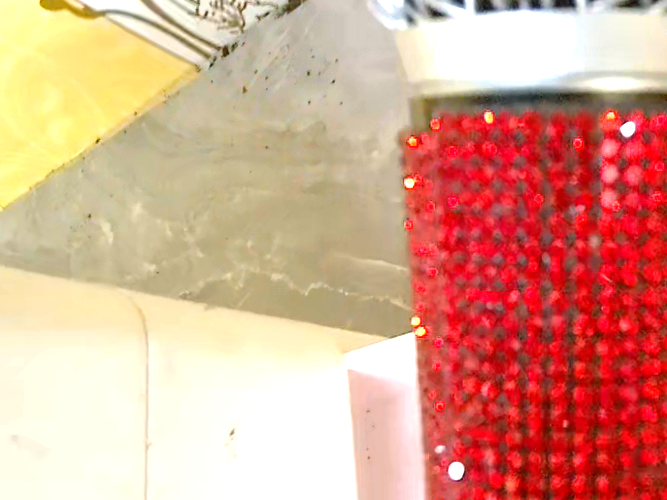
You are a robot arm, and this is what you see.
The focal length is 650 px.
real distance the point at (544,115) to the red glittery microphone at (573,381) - 2.3 centimetres.
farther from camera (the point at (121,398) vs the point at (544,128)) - The point at (121,398).
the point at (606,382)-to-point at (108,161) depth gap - 49.3 centimetres.
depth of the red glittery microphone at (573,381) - 5.8 centimetres.
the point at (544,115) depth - 5.6 centimetres.
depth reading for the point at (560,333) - 5.8 centimetres.
